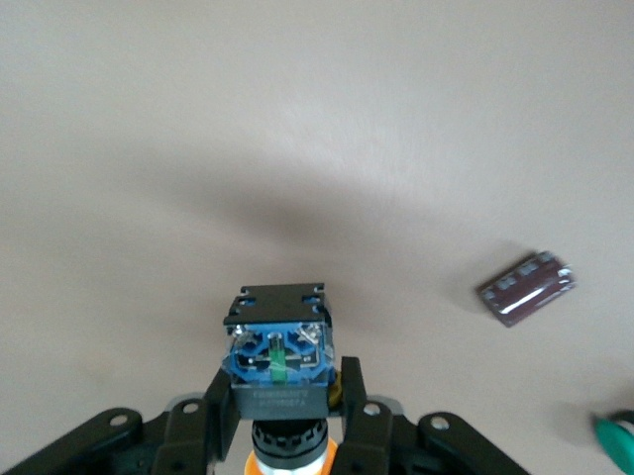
[INFO] the yellow button @ x=278, y=358 depth value: 0.129 metres
[INFO] Distance (the spot at x=150, y=63, the yellow button @ x=278, y=358): 0.222 metres
[INFO] the spot at x=171, y=376 distance to camera: 0.293 metres
[INFO] greater camera distance (the spot at x=323, y=312, the spot at x=315, y=146): the spot at x=315, y=146
[INFO] camera depth of the spot at x=605, y=238: 0.266 metres
